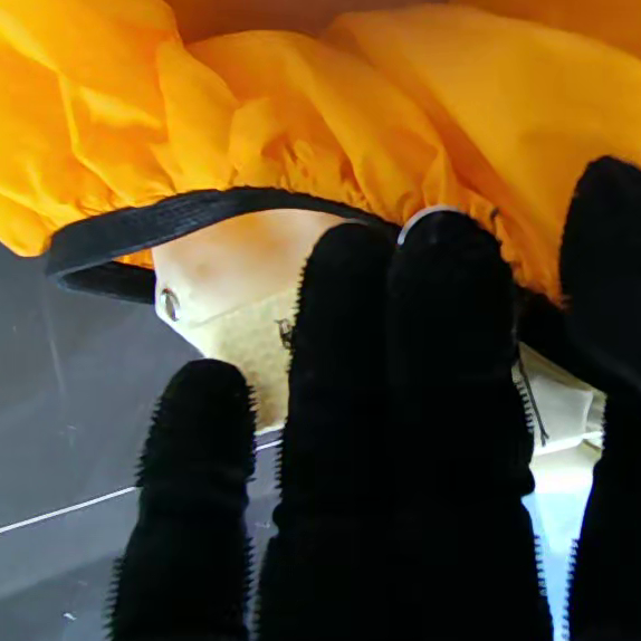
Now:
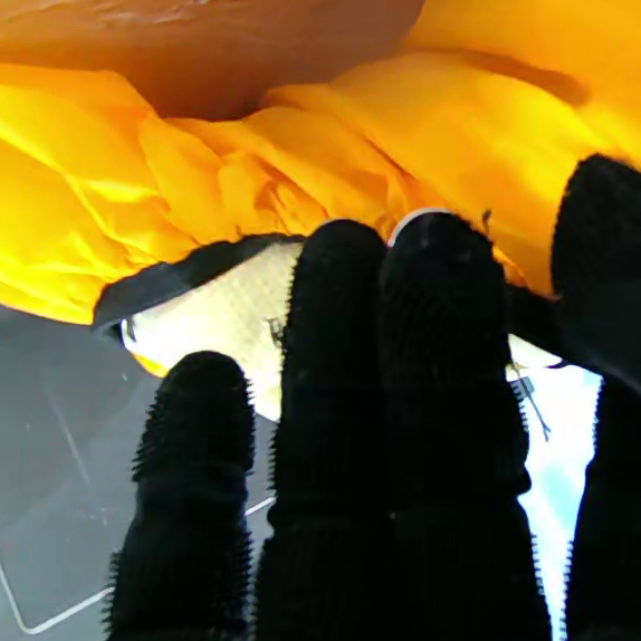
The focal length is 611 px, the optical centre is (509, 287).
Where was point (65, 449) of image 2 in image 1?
[47, 358]
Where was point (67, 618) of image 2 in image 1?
[16, 528]
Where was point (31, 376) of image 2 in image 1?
[29, 278]
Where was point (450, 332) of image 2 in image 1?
moved
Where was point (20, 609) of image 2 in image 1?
out of view
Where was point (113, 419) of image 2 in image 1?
[102, 338]
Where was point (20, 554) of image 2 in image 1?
out of view
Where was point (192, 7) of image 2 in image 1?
out of view
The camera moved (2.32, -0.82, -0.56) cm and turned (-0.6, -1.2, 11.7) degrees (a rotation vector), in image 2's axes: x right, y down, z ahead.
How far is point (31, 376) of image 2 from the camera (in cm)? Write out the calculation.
Match in image 1: (29, 278)
Lens distortion: small
Corrected for the turn = (29, 278) rotated by (0.6, 1.2, -11.7) degrees = (57, 366)
Disparity in x = 57 - 31 = 26 px
Pixels from centre = 57 - 509 = -452 px
Depth = (focal length * move right - pixels from centre * move ahead) / disparity = (611 * 2.32 - (-452) * (-0.56)) / 26 = (1417.52 - 253.12) / 26 = 1164.4 / 26 = 44.8 cm
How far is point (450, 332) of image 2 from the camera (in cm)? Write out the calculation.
Match in image 1: it moved, so can't triangulate
Depth ≈ 8.8 cm
